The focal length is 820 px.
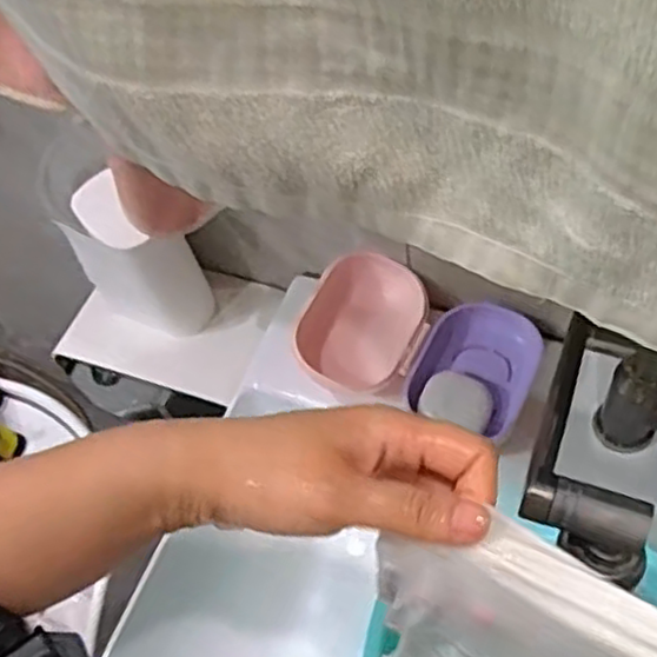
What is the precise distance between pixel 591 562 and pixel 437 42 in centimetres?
27.3

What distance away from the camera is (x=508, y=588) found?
0.318 m

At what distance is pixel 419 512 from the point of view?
0.315 metres

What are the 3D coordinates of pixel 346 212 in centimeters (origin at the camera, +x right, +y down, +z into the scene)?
(0.9, -5.3, 38.0)

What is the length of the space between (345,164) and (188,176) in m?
0.078

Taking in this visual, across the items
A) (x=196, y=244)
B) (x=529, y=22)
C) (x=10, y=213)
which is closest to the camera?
(x=529, y=22)

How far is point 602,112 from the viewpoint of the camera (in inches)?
10.84

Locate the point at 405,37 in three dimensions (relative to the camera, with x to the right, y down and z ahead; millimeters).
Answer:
(28, -105, 304)

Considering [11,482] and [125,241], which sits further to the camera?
[125,241]

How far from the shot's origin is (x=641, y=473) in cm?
62.3

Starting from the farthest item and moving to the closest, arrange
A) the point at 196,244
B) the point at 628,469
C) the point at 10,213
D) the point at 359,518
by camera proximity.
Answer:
the point at 10,213, the point at 196,244, the point at 628,469, the point at 359,518

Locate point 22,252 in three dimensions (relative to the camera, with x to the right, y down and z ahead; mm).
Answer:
(-490, -120, 1373)

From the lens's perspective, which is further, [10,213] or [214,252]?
[10,213]

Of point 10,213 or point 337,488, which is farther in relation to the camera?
point 10,213

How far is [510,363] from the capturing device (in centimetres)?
66.5

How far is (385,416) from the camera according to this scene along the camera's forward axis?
339 mm

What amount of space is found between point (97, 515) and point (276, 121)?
172mm

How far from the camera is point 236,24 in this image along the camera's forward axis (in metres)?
0.317

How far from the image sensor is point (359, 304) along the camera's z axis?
2.311 feet

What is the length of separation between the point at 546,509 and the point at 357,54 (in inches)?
9.16

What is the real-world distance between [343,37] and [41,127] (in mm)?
1066

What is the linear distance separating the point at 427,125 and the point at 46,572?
0.235 meters

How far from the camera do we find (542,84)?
29.0 centimetres
